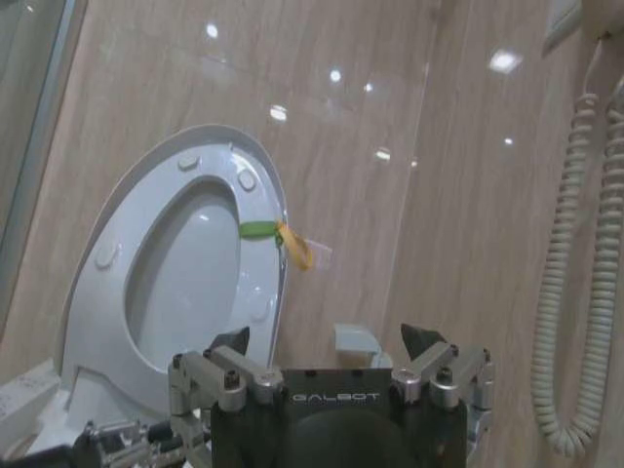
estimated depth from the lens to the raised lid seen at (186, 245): 662 mm
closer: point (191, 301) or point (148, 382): point (148, 382)
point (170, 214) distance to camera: 656 mm
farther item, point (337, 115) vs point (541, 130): point (337, 115)
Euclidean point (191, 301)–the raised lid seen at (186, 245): 92 mm
